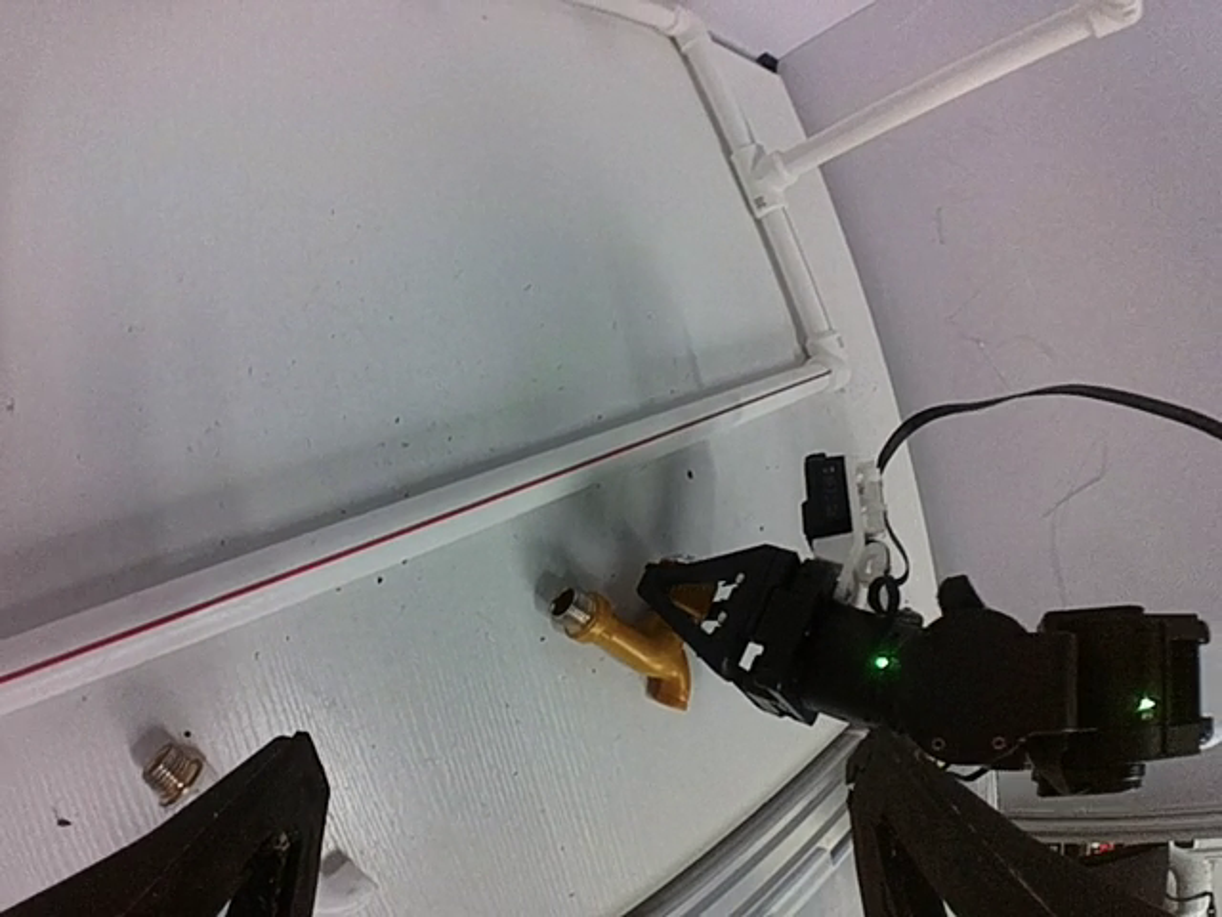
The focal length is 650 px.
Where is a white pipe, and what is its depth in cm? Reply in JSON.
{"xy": [180, 612], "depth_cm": 21.0}
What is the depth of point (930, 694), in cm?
20.2
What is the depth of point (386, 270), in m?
0.318
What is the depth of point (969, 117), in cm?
59.3
